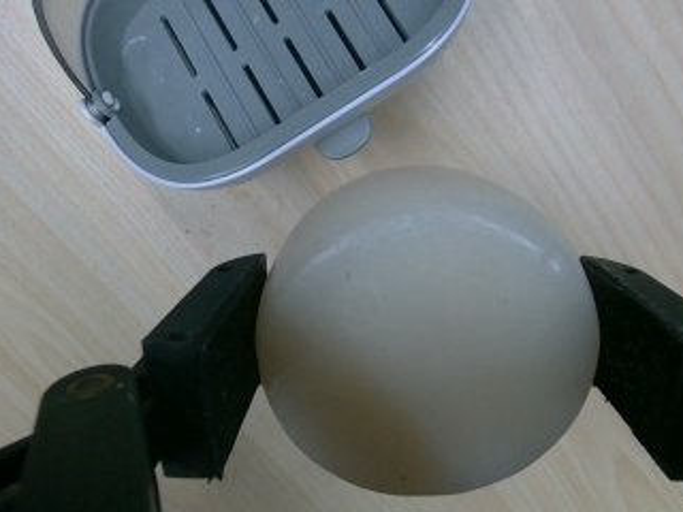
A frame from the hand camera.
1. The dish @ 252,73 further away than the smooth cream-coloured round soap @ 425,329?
Yes
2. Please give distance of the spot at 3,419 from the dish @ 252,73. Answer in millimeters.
205 millimetres
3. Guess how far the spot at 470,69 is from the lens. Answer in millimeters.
191 millimetres
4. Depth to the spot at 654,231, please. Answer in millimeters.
207 millimetres
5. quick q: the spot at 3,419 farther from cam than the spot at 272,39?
Yes
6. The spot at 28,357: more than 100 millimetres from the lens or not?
Yes
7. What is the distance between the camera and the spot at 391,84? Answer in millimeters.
144 millimetres
